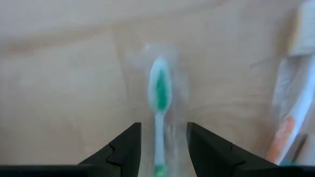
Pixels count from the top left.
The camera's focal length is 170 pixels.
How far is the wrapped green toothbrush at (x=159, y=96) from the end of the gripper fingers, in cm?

2.0 centimetres

